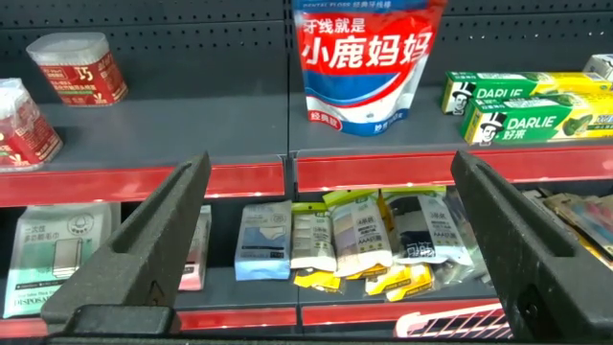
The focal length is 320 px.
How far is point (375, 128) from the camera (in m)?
0.376
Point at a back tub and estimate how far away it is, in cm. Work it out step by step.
Position in the image: (81, 67)
Endpoints: (49, 82), (112, 55)
Size in the image = sqrt((112 - 49)**2 + (82 - 55)**2) = 69 px
Real size ~ 9.0 cm
Depth = focal length * real size / size in the image = 320 * 9.0 / 69 = 41.7 cm
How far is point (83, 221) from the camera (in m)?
0.696
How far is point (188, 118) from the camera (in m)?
0.424
